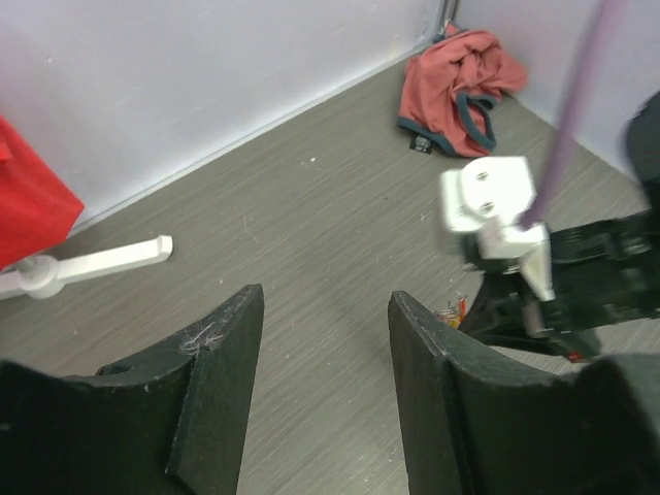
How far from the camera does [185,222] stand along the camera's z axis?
2.050 feet

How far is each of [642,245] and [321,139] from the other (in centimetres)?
57.0

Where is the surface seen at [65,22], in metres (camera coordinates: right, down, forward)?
(-0.300, -0.257, 0.452)

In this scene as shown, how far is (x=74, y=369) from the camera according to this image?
51.2cm

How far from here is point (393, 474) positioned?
0.448m

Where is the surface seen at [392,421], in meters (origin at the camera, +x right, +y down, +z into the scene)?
(0.074, 0.204, 0.477)

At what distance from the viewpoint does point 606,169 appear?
66.9cm

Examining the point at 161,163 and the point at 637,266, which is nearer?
the point at 637,266

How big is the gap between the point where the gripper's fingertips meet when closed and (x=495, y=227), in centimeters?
9.3

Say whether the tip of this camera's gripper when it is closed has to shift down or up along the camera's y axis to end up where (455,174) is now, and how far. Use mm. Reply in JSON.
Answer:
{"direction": "up", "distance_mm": 57}

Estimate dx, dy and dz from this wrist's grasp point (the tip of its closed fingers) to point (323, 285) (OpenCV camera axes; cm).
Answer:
(-0.7, 3.3, 41.9)

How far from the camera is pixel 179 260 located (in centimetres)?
59.1

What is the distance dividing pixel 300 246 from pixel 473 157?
33.6 cm

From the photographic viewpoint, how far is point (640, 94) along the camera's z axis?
0.630m

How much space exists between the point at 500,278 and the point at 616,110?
624 mm

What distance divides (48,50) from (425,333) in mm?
560

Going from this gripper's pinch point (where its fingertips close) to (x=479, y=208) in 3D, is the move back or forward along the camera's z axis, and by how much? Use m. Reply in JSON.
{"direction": "forward", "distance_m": 0.047}

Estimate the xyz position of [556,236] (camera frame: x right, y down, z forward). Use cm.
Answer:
(13.4, -0.8, 23.8)

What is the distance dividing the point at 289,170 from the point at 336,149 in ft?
0.307

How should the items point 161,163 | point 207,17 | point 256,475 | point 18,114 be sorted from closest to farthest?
point 256,475, point 18,114, point 207,17, point 161,163

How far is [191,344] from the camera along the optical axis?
0.089m

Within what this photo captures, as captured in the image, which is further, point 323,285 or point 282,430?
point 323,285

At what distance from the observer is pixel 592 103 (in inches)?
27.32

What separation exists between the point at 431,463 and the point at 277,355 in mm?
450

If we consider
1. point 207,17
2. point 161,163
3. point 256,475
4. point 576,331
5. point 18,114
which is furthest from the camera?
point 161,163

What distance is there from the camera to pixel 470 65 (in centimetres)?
69.4

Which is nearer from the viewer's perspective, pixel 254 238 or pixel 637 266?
pixel 637 266
